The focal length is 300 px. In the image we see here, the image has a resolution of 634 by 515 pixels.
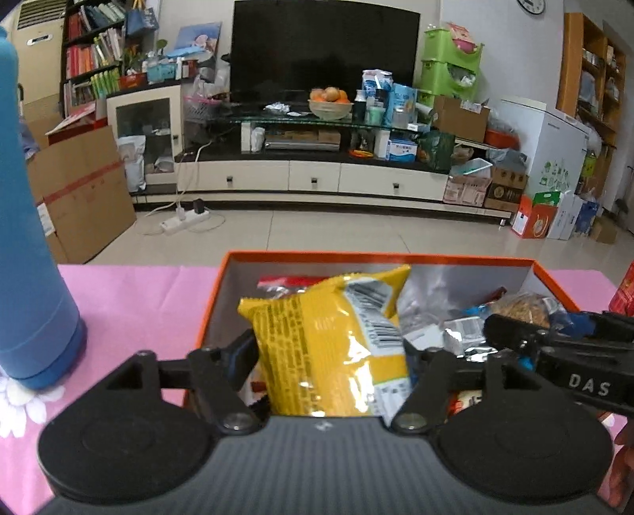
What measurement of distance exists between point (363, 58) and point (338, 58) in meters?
0.130

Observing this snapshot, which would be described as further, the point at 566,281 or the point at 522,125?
the point at 522,125

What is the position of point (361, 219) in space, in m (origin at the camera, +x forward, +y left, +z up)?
(1.450, -0.171, 0.217)

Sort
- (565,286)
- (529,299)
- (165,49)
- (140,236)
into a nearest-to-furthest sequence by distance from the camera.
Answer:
(529,299) → (565,286) → (140,236) → (165,49)

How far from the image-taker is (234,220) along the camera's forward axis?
4.384 feet

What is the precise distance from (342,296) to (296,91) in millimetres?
1587

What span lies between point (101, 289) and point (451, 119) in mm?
1642

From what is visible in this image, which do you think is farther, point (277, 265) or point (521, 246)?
point (521, 246)

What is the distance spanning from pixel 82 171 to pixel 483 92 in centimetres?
245.0

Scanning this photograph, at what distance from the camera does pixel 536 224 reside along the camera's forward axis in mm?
1457

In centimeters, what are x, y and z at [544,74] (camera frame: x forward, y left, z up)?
(151.8, -177.4, 153.7)

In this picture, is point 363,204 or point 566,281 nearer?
point 566,281

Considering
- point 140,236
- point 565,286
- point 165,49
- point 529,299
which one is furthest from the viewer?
point 165,49

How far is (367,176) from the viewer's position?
137.6 cm

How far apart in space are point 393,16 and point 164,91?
1.257 meters

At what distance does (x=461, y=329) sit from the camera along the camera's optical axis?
174 mm

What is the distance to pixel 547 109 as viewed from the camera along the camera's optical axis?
1.169 m

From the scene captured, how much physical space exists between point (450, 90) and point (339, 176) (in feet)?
3.004

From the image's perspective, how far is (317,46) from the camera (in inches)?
49.42

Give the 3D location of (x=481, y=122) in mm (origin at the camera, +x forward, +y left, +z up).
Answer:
(1348, -865, 787)

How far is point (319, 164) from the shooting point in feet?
4.354

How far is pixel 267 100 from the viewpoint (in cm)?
141.3

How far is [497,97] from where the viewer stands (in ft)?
5.254
